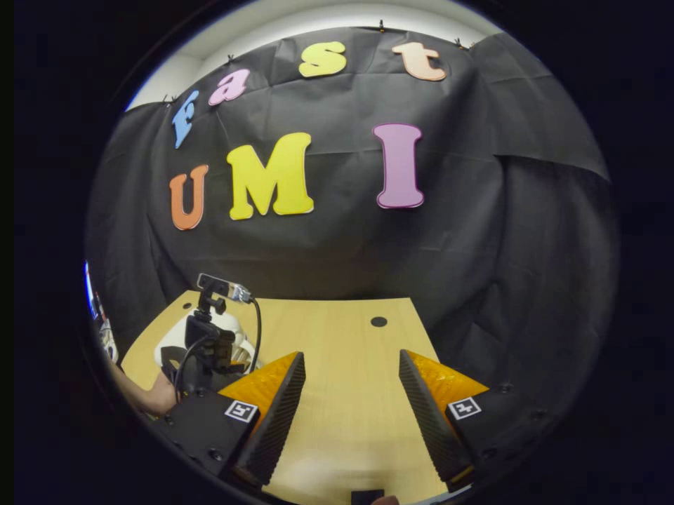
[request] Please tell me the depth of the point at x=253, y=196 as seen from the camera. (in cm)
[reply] roughly 78.6 cm
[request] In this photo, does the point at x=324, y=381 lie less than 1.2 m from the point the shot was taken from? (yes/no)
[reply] yes
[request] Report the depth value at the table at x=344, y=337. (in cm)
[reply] roughly 66.8 cm
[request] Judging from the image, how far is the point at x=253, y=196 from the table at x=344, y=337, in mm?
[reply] roughly 637 mm
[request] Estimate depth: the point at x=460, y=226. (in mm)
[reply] roughly 761 mm
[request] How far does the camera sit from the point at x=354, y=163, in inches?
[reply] roughly 28.3 in
